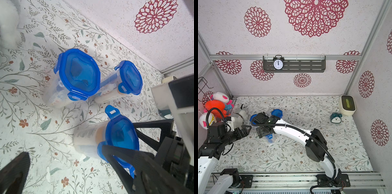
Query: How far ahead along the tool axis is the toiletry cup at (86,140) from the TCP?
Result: 111 mm
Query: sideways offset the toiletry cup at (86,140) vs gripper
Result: right: 4 mm
